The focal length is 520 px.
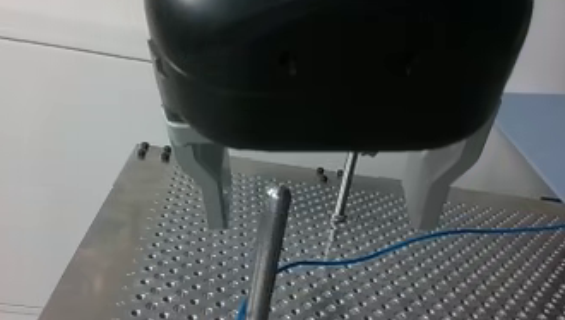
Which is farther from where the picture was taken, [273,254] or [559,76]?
[559,76]

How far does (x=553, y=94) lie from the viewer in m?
1.277

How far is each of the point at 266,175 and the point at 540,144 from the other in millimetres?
641

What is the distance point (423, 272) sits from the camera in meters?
0.506

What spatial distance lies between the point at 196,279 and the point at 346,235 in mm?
192

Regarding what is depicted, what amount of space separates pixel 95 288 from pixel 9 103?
34.44 inches

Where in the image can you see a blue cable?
(425, 238)

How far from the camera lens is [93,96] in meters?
1.123

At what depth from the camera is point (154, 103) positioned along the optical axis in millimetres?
1139

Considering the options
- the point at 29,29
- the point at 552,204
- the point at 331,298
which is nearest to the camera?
the point at 331,298

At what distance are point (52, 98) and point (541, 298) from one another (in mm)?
1001

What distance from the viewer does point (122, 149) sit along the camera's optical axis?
1.172 m

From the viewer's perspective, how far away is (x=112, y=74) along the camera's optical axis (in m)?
1.110

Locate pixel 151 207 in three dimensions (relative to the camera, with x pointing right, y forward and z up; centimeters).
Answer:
(-13.5, 53.2, -4.9)

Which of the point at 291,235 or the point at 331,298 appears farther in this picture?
the point at 291,235

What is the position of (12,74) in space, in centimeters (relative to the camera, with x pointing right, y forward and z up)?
(-55.9, 109.3, 17.7)

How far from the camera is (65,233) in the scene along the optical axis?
4.063 ft

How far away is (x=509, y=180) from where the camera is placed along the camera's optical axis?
1180 millimetres
